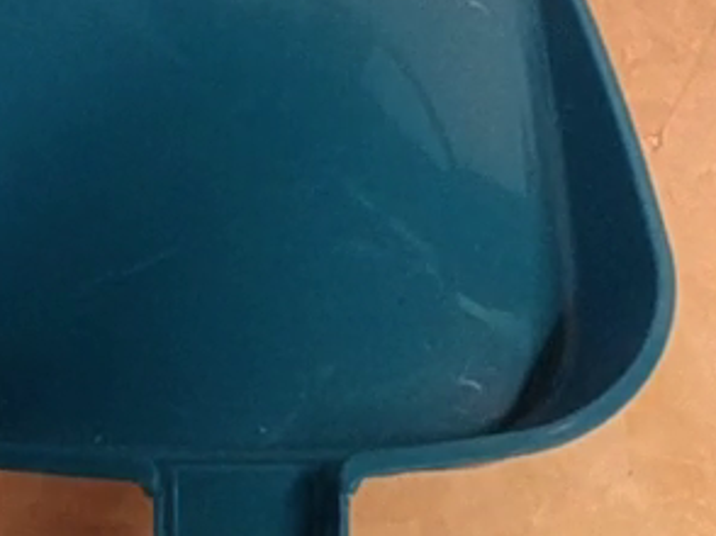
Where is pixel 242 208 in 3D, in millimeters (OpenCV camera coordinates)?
(-17, -9, 124)

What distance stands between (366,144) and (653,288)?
0.158ft

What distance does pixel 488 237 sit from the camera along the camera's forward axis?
0.131 metres

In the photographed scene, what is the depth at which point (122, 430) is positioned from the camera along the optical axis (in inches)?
4.30

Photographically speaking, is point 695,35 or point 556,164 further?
point 695,35

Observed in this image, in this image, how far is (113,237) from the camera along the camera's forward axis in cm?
11.8

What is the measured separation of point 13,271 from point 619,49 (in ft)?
0.754

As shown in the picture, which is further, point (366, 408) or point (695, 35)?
point (695, 35)

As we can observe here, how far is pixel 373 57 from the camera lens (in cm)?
13.7

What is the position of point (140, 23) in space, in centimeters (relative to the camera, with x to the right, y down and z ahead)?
(-3.4, -3.9, 13.0)

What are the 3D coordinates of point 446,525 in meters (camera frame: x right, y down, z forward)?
(0.021, 0.059, 0.193)

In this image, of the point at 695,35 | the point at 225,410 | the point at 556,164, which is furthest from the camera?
the point at 695,35

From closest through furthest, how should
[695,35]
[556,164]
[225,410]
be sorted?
1. [225,410]
2. [556,164]
3. [695,35]

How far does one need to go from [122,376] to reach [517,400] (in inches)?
2.21

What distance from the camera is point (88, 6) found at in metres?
0.130

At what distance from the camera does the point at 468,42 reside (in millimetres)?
143

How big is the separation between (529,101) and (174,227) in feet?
0.208

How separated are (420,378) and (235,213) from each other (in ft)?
0.116

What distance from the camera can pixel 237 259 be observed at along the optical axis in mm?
121

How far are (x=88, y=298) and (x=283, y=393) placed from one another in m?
0.030

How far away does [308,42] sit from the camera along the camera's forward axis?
13.6 cm

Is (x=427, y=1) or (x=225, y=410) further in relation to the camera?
(x=427, y=1)

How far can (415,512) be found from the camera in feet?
0.636
